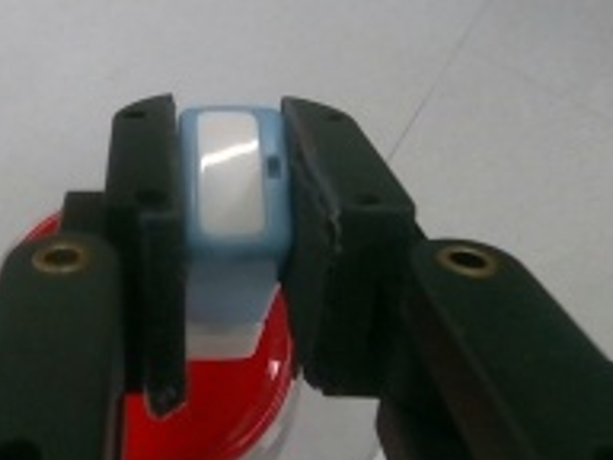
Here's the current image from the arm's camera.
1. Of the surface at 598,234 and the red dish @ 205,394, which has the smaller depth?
red dish @ 205,394
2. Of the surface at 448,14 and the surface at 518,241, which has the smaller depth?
surface at 518,241
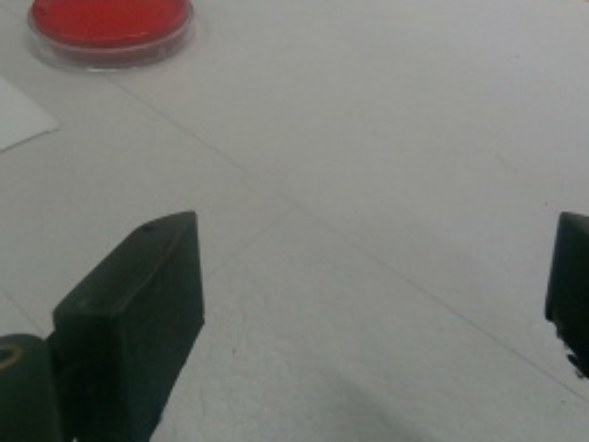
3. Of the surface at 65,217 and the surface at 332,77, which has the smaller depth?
surface at 65,217
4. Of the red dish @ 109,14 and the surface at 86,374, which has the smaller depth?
surface at 86,374
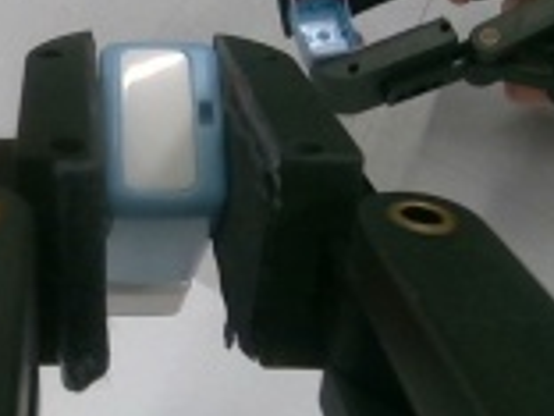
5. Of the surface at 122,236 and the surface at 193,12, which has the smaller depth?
surface at 122,236
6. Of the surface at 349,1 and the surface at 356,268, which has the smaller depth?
surface at 356,268
